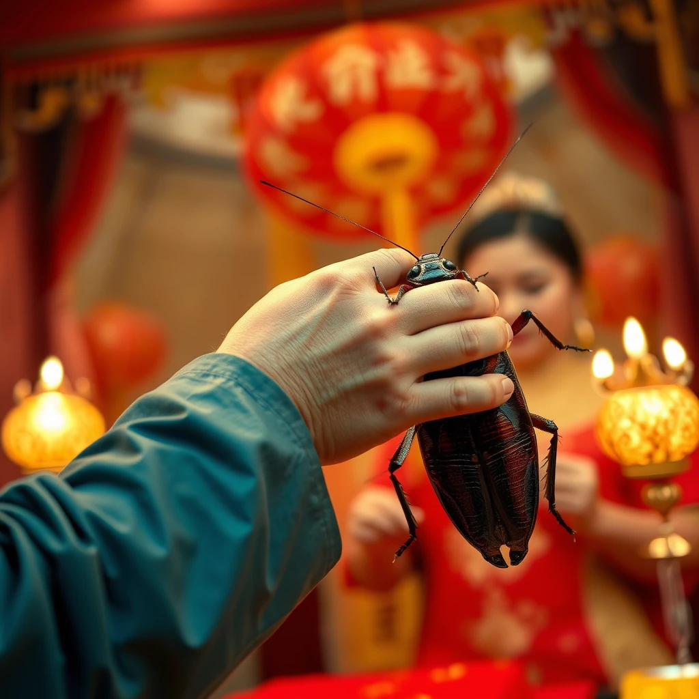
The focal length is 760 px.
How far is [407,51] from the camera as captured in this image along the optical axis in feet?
5.80

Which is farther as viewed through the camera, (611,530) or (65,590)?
(611,530)

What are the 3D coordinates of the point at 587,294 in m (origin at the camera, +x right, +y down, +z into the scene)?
(0.59, -0.14, 1.88)

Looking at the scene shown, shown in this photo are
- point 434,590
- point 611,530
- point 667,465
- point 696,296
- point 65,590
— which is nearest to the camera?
point 65,590

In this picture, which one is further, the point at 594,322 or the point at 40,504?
the point at 594,322

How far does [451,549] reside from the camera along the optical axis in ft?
4.95

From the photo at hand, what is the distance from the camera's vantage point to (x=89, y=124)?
3146mm

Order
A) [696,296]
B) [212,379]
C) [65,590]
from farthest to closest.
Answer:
[696,296] → [212,379] → [65,590]

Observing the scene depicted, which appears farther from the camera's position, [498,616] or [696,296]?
[696,296]

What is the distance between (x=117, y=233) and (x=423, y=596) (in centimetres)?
374

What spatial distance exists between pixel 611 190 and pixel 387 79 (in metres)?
3.19

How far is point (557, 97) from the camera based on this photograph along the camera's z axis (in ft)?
14.2

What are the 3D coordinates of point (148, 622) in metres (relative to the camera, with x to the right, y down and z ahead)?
(-0.11, 0.15, 0.43)

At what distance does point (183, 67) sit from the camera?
9.88 feet

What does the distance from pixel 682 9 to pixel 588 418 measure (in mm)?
1776

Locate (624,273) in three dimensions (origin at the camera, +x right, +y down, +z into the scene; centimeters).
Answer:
(95, -26, 263)

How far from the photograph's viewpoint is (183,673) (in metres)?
0.44

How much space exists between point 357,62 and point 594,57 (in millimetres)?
1425

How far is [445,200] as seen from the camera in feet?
6.97

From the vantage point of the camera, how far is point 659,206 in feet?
9.10

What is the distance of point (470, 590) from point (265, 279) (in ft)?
11.1

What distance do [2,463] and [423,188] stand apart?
1.82m

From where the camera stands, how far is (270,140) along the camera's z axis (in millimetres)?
1871
